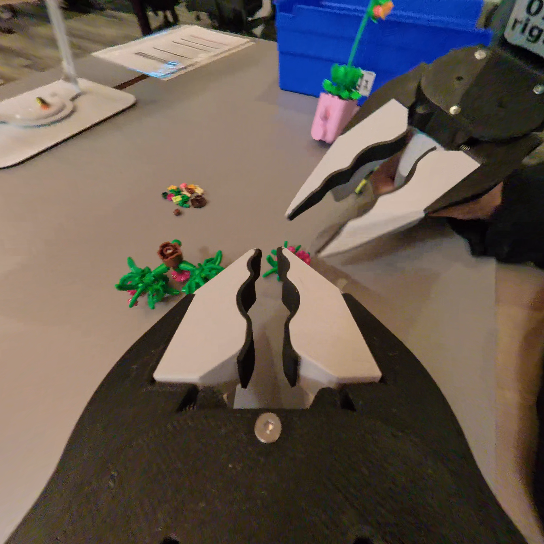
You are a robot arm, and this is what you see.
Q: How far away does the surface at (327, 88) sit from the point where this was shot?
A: 27.4 cm
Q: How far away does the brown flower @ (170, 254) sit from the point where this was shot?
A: 16.6 cm
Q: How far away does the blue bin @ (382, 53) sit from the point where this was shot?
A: 31.5 cm
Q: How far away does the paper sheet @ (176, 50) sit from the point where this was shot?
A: 49.9 cm
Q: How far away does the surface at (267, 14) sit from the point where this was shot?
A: 194.3 cm
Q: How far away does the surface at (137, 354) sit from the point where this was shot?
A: 7.0 cm
